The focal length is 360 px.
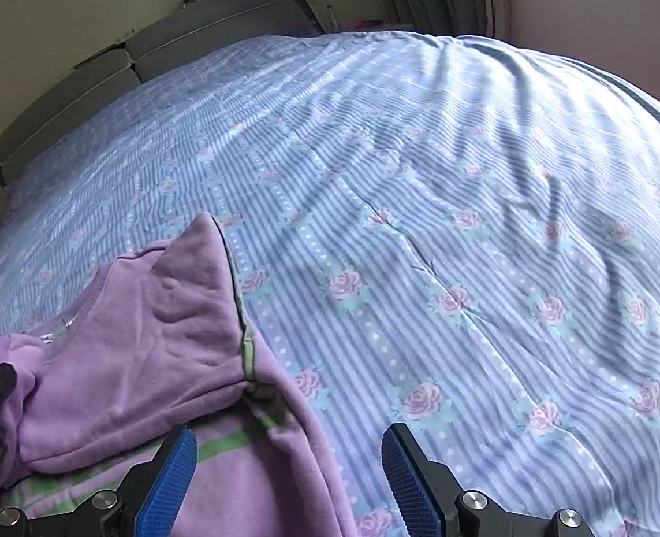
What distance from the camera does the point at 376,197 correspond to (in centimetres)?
28.0

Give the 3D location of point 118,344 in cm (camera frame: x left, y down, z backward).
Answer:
(15.6, 5.2, -22.6)

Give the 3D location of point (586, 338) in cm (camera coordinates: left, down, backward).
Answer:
(-15.6, 3.3, -17.1)

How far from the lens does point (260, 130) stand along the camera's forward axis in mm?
439

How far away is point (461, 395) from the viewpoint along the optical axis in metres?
0.17

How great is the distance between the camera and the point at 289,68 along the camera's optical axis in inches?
30.43

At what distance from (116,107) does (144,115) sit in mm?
342

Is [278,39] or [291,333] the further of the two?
[278,39]

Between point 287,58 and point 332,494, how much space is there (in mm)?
1116

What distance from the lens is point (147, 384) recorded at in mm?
189

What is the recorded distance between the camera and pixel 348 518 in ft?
0.40

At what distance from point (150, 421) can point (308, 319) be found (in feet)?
0.38

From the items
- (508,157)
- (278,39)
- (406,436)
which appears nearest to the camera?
(406,436)

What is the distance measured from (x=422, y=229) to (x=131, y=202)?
35.7 cm

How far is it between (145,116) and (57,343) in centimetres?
101.1

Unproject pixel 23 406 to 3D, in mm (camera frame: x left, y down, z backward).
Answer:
(241, 98, -186)

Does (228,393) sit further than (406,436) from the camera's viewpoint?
Yes

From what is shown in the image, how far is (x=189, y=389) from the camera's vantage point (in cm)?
17.9

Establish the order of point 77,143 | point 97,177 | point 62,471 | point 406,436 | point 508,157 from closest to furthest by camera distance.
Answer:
point 406,436 < point 62,471 < point 508,157 < point 97,177 < point 77,143

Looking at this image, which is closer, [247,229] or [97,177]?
[247,229]

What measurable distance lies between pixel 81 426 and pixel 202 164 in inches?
12.96

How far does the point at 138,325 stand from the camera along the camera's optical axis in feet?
0.76

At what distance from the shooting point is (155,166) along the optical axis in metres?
0.45
